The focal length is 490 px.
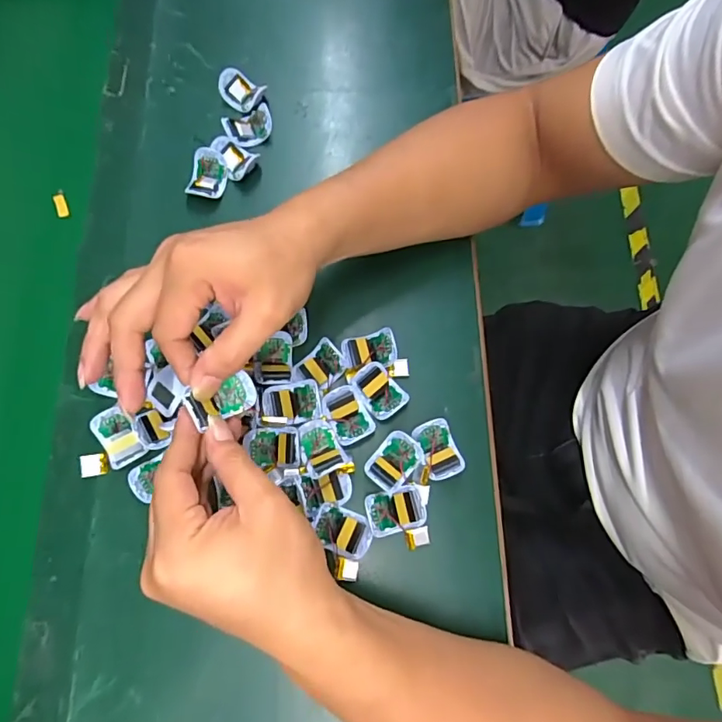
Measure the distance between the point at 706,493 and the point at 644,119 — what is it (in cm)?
23.0

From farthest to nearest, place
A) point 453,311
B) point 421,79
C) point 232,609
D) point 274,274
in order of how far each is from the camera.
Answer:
point 421,79
point 453,311
point 274,274
point 232,609

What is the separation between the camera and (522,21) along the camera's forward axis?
28.13 inches

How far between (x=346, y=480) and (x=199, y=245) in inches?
7.63

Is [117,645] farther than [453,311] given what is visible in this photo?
No

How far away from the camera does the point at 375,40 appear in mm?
503

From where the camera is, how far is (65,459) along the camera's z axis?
1.180 feet

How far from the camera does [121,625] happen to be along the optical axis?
34.0 cm

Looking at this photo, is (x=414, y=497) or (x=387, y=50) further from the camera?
(x=387, y=50)

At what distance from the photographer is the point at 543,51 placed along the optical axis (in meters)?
0.729

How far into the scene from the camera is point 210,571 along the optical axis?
24.0cm

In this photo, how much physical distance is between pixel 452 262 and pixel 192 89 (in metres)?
0.299

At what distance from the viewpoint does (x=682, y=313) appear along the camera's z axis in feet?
1.019

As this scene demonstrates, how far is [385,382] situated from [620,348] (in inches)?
8.86

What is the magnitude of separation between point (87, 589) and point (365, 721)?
0.704 feet

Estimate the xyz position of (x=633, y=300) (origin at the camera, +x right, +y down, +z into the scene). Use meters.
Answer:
(0.653, -0.146, 1.185)

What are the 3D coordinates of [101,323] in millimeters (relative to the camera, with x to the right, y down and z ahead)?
(-156, -23, 297)

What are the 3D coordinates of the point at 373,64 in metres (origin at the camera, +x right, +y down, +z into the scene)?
(0.013, -0.290, 0.484)

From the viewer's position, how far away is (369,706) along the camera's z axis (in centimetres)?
25.3

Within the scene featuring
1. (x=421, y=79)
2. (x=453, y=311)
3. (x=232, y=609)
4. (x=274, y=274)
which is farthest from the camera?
(x=421, y=79)

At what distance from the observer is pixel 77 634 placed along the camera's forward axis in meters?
0.337

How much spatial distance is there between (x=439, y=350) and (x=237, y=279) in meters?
0.186
